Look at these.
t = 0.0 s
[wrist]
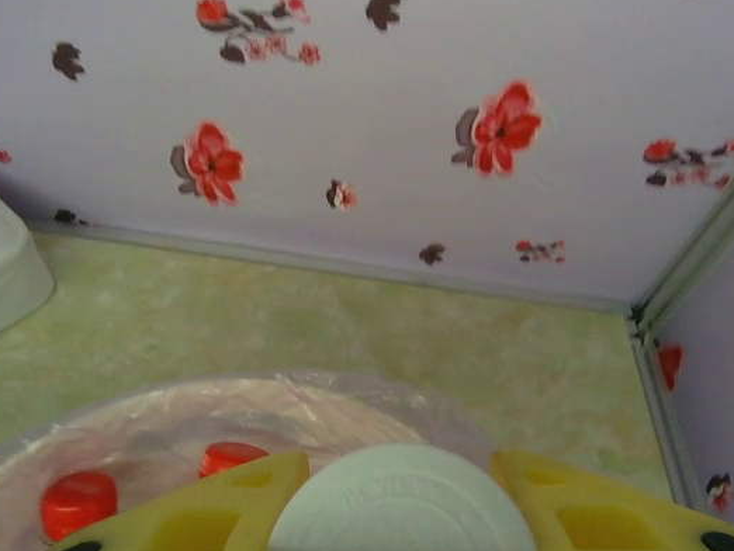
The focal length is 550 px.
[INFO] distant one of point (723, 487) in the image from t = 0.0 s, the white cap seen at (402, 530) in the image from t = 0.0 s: point (723, 487) in the image from t = 0.0 s
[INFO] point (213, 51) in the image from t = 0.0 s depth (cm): 54.3
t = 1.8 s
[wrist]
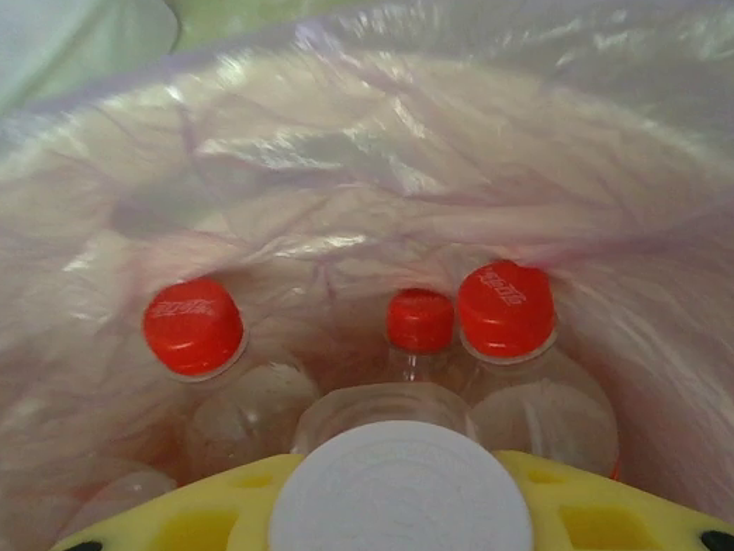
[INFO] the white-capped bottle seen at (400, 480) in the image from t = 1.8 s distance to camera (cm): 7.3
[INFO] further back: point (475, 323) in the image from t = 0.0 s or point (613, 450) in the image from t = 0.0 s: point (475, 323) in the image from t = 0.0 s
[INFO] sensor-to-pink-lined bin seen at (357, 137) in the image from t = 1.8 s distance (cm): 11.7
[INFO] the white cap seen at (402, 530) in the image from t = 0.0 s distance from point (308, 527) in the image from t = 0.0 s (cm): 1.2
